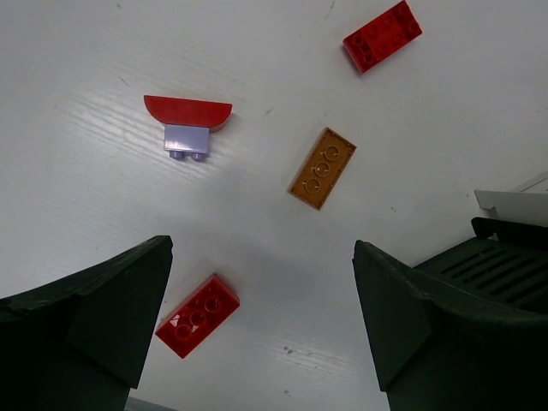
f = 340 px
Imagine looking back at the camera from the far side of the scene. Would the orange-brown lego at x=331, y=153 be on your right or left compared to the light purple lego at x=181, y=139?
left
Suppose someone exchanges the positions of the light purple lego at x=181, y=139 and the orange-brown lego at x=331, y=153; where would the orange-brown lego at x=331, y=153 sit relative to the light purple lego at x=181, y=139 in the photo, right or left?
left
